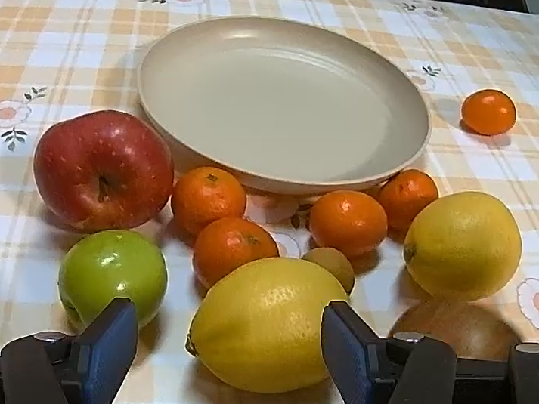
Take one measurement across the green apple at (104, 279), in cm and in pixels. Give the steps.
True size ≈ 4.5 cm
Opposite edges: (58, 282), (167, 276)
Apparent size = √((167 - 58)² + (282 - 276)²) = 109 px
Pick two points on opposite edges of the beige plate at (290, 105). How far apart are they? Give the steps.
True size ≈ 19.0 cm
Opposite edges: (139, 70), (426, 142)
Apparent size = √((426 - 139)² + (142 - 70)²) = 296 px
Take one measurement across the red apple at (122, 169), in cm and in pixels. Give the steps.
True size ≈ 6.6 cm
Opposite edges: (35, 175), (172, 166)
Apparent size = √((172 - 35)² + (175 - 166)²) = 137 px
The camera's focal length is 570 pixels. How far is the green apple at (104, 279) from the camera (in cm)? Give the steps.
Depth = focal length × true size / apparent size = 570 × 4.5 / 109 = 23.5 cm
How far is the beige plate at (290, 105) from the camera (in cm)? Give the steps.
Depth = focal length × true size / apparent size = 570 × 19.0 / 296 = 36.6 cm
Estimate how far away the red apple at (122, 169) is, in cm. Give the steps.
Depth = focal length × true size / apparent size = 570 × 6.6 / 137 = 27.5 cm
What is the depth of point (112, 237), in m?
0.23
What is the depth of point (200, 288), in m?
0.27
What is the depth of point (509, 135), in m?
0.41
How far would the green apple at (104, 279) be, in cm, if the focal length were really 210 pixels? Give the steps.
Depth = focal length × true size / apparent size = 210 × 4.5 / 109 = 8.7 cm
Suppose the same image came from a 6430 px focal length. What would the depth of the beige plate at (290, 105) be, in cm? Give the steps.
Depth = focal length × true size / apparent size = 6430 × 19.0 / 296 = 412.7 cm
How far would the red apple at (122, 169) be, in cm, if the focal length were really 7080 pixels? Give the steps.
Depth = focal length × true size / apparent size = 7080 × 6.6 / 137 = 341.1 cm
